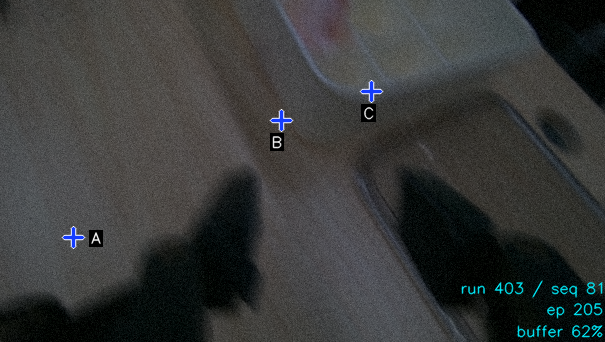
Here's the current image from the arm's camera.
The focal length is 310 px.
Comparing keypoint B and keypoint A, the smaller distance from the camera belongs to keypoint A.
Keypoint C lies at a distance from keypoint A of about 193 millimetres.
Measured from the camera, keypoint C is 176 millimetres away.
